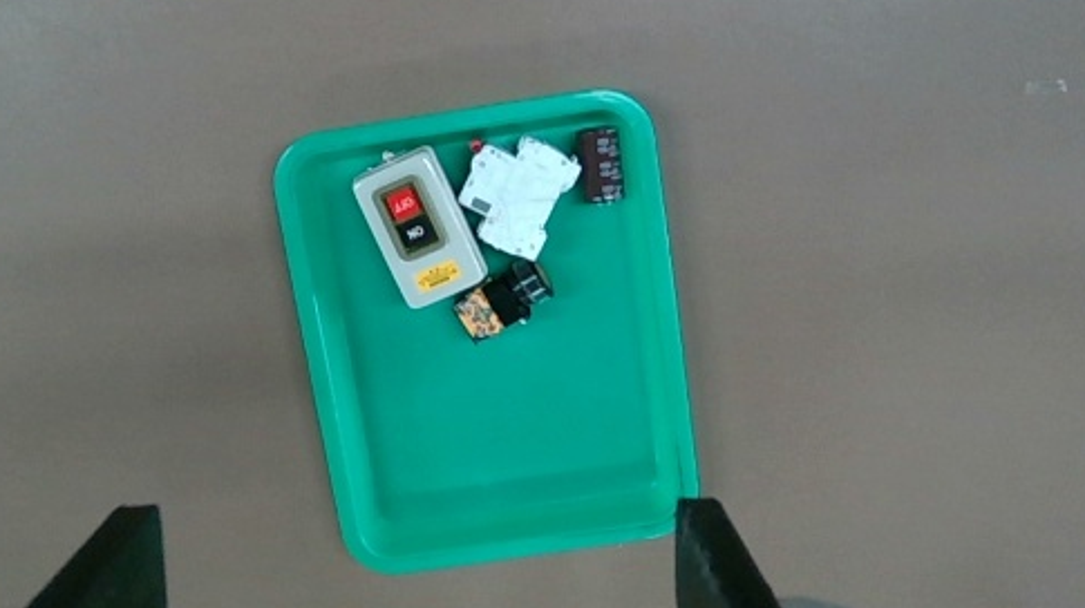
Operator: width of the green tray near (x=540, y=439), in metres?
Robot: 0.262
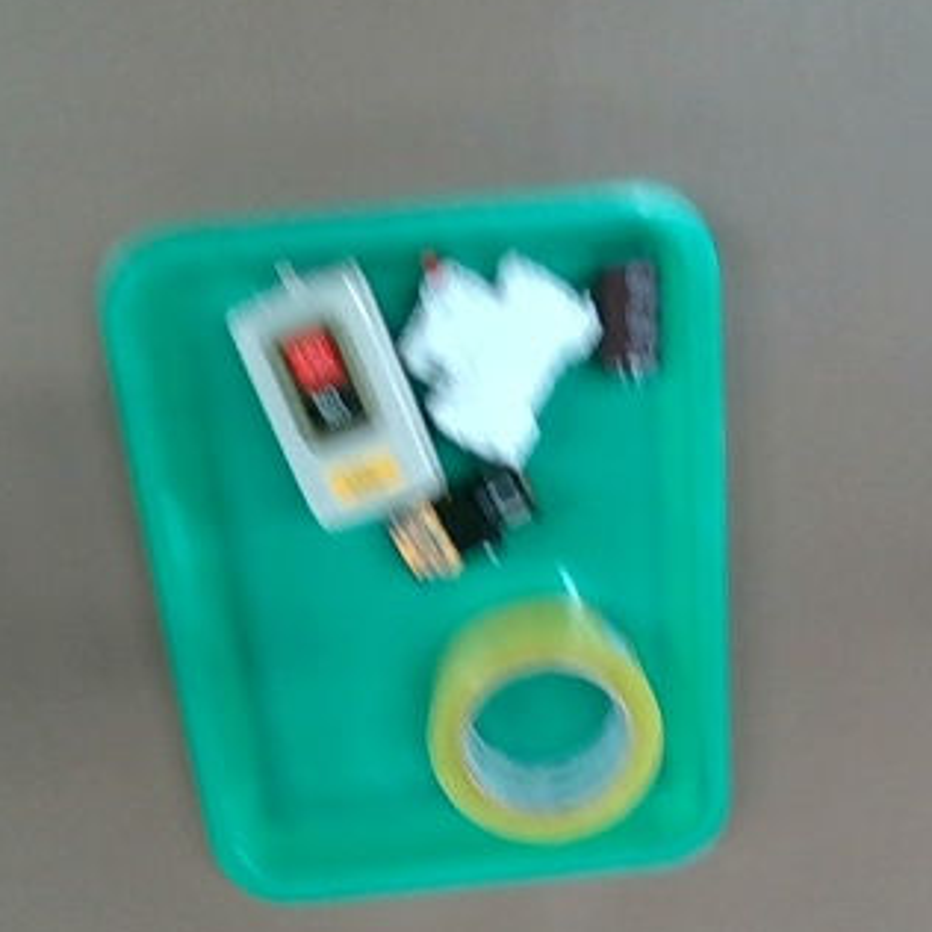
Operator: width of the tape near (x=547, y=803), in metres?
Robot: 0.109
